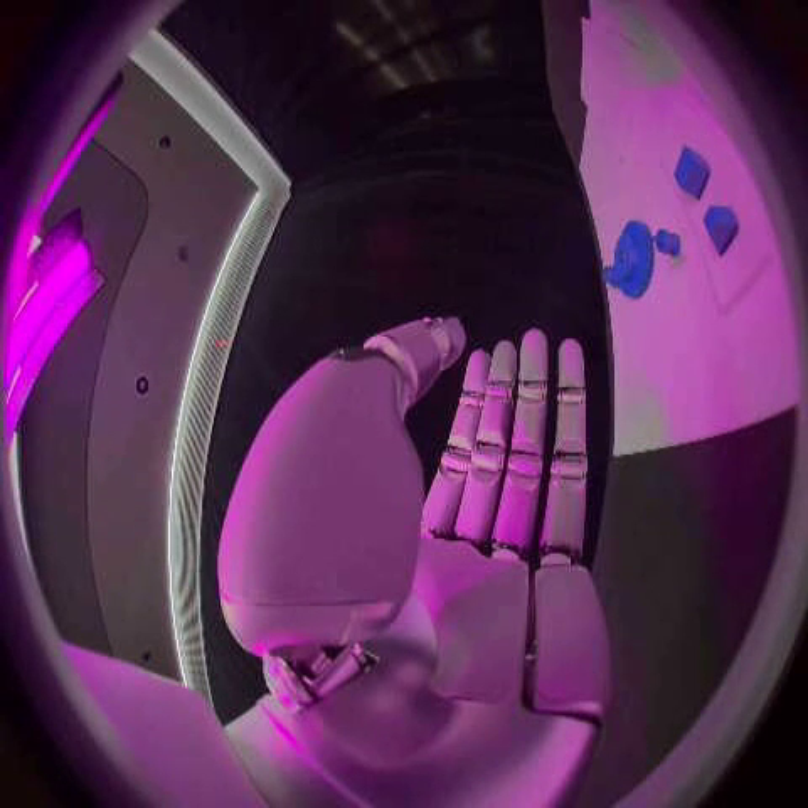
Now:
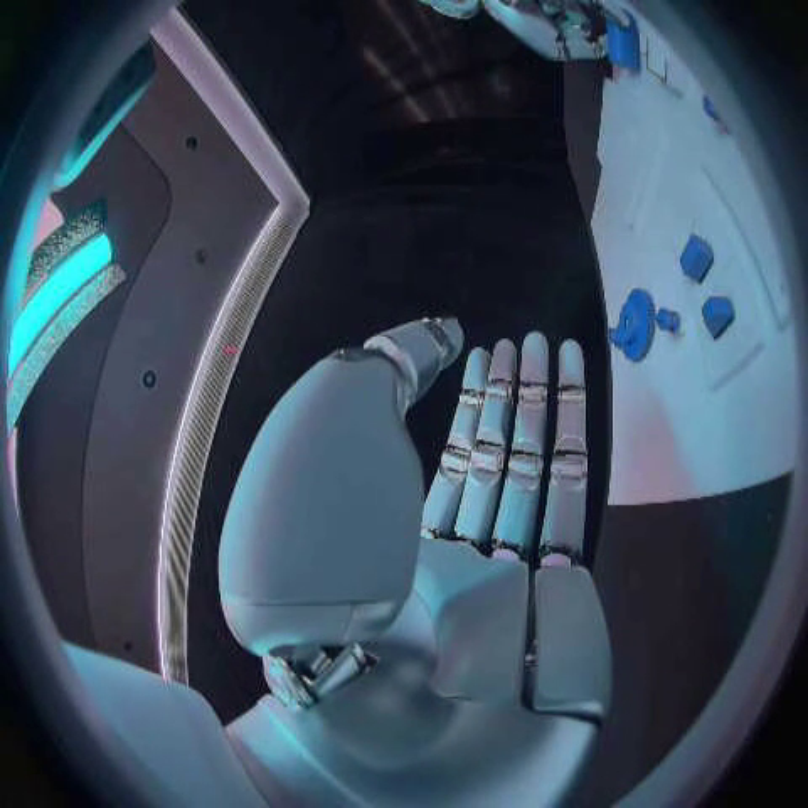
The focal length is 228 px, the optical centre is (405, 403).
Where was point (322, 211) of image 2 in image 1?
[303, 191]
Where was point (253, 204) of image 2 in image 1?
[232, 193]
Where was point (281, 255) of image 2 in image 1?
[265, 241]
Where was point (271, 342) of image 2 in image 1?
[261, 330]
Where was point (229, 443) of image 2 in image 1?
[227, 438]
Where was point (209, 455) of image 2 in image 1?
[208, 453]
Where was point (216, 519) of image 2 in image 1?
[220, 515]
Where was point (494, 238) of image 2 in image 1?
[481, 199]
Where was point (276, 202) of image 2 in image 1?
[256, 189]
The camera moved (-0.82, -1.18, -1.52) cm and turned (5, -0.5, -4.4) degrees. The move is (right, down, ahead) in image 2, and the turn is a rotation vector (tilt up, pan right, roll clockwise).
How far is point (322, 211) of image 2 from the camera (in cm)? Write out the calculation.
Same point in image 1: (303, 191)
Lens distortion: too large to triangulate
Estimated depth ≈ 131.4 cm
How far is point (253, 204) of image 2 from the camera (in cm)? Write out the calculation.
Same point in image 1: (232, 193)
Lens distortion: too large to triangulate
Estimated depth ≈ 112.0 cm
